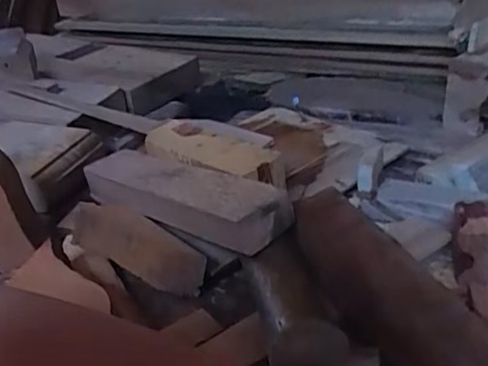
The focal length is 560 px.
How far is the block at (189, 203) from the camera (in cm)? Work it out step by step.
Edges: (84, 171), (292, 223)
Physical size ≈ 14.5 cm
Size in pixels = sqrt((292 - 84)^2 + (223 - 171)^2) = 214 px
Depth = focal length * physical size / size in pixels = 560 * 14.5 / 214 = 37.9 cm
